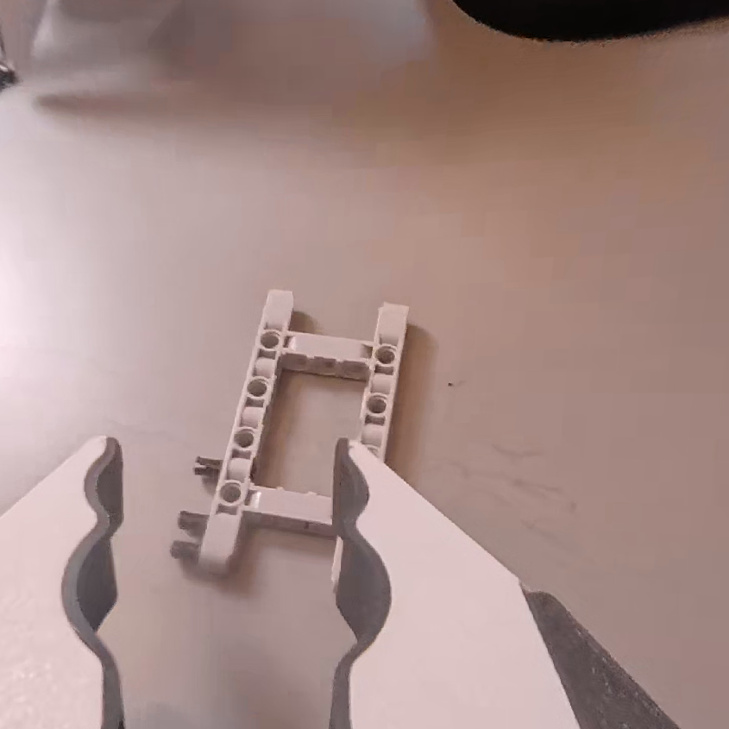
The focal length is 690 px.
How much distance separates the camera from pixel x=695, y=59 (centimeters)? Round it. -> 29
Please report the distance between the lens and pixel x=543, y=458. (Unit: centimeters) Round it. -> 19
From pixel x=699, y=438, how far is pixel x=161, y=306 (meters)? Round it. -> 0.15
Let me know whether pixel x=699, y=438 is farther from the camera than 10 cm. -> yep
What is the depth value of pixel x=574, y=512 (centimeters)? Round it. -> 18
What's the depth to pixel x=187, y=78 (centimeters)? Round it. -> 28
